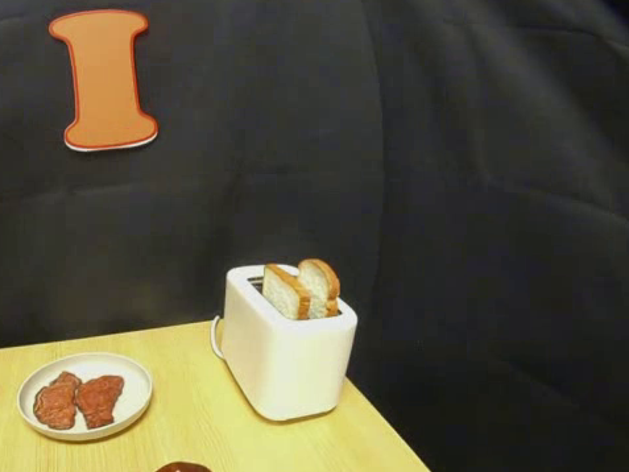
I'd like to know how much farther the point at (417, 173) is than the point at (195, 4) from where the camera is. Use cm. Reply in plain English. 17.1 centimeters behind.
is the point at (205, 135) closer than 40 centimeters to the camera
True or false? False.
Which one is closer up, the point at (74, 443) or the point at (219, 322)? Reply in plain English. The point at (74, 443) is nearer.
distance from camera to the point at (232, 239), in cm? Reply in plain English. Roughly 81.3 centimeters from the viewpoint.
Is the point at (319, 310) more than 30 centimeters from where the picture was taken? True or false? True.
